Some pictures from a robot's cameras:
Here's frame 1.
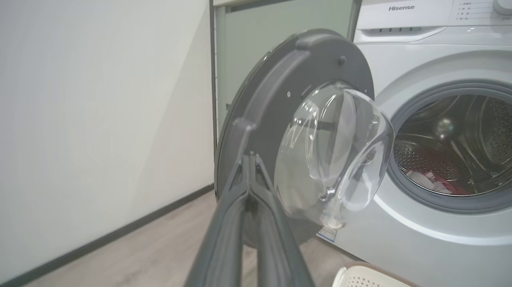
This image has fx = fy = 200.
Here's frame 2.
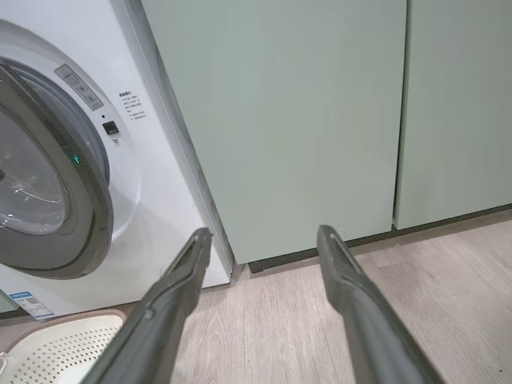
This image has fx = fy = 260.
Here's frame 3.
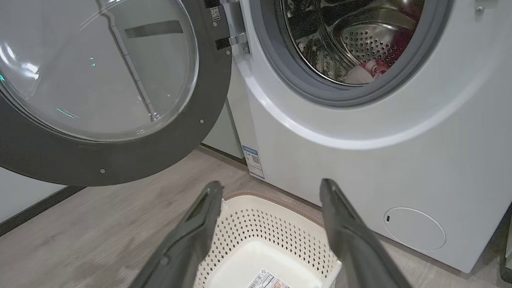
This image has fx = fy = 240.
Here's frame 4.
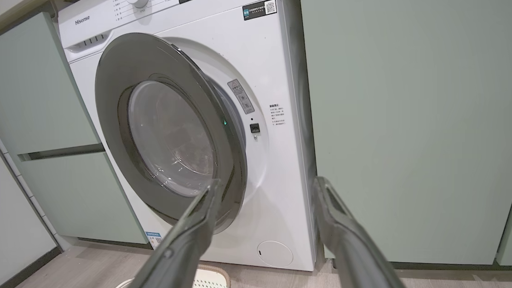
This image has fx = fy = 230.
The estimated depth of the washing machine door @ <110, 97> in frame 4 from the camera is 0.594 m.
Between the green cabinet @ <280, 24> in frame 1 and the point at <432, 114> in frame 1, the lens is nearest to the point at <432, 114> in frame 1.
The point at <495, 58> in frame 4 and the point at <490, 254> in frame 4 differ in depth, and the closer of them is the point at <495, 58> in frame 4.
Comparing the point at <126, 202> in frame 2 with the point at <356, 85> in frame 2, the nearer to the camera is the point at <356, 85> in frame 2.
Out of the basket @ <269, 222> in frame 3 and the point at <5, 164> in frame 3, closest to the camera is the point at <5, 164> in frame 3.
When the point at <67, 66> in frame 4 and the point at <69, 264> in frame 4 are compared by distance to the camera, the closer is the point at <67, 66> in frame 4.
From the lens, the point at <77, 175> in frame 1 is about 0.646 m away.
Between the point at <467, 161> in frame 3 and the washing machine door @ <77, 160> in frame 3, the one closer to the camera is the point at <467, 161> in frame 3.
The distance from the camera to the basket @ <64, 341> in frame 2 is 0.573 m.
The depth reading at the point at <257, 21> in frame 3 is 0.465 m.
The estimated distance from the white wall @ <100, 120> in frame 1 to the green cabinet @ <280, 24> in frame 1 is 0.690 m.
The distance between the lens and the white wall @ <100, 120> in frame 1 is 0.655 m.
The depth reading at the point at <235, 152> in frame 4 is 0.457 m.
